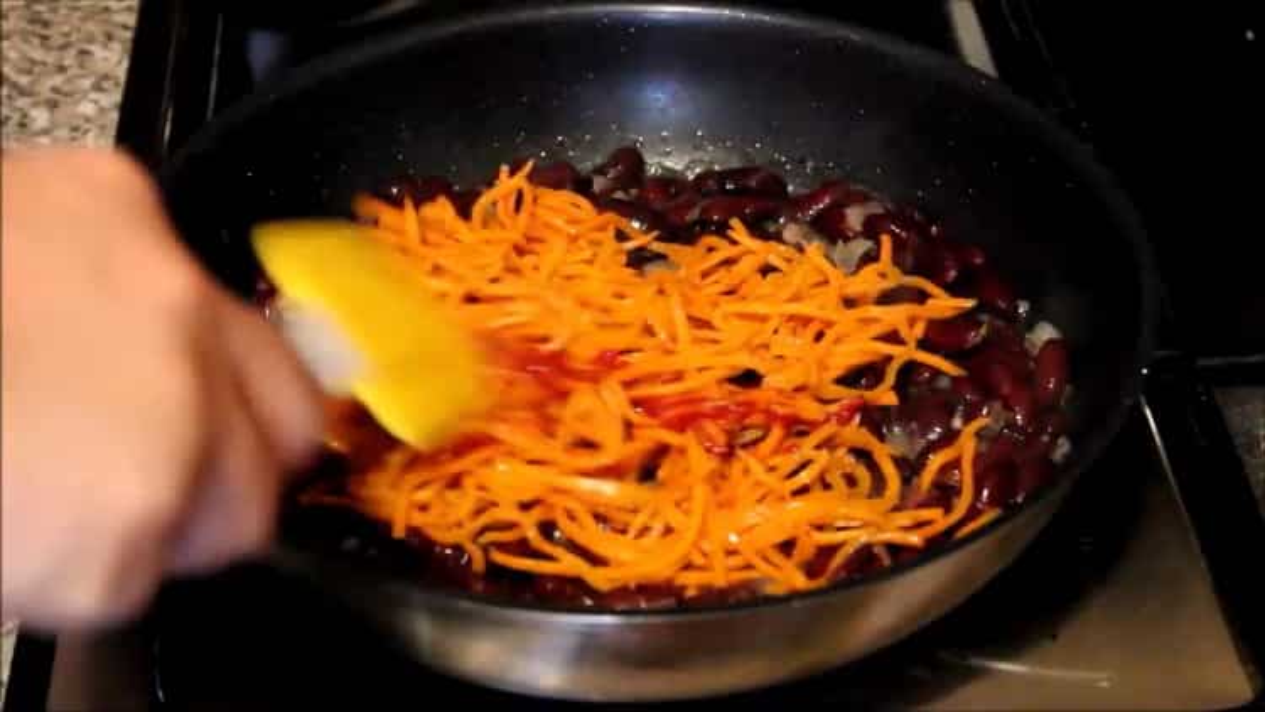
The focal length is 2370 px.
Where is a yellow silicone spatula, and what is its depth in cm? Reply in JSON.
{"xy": [370, 326], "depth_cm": 52.0}
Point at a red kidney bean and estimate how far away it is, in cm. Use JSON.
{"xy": [741, 183], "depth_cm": 68.8}
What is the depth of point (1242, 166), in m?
0.720
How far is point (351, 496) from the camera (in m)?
0.587
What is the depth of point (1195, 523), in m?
0.622
